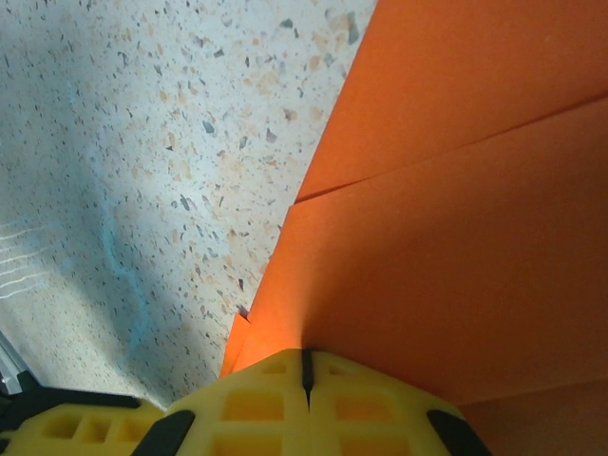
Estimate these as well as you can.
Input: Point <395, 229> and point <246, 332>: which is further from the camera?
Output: point <246, 332>
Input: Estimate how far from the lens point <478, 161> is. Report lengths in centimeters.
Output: 5.4
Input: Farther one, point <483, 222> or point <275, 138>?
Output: point <275, 138>
